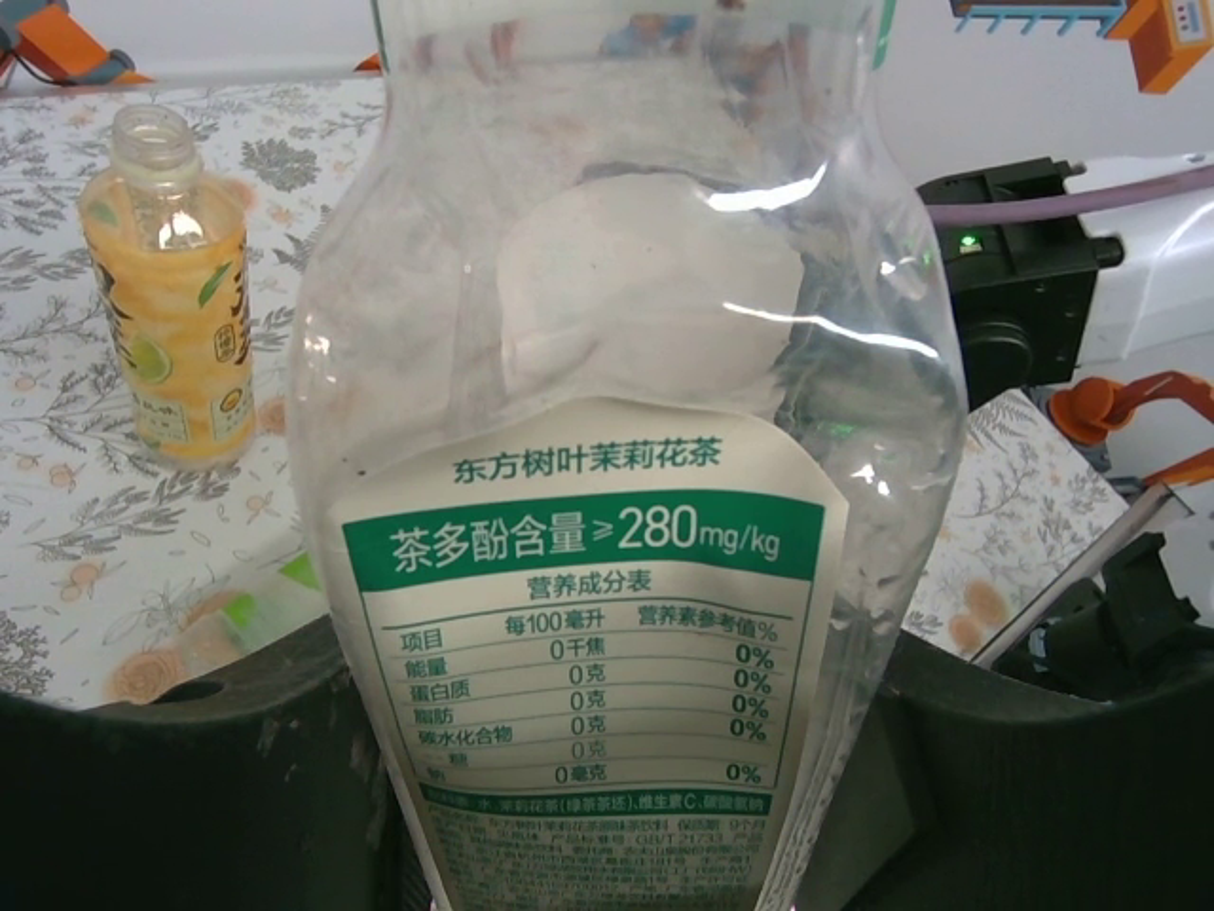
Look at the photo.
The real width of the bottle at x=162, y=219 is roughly 0.061 meters.
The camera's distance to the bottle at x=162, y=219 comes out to 0.298 meters.
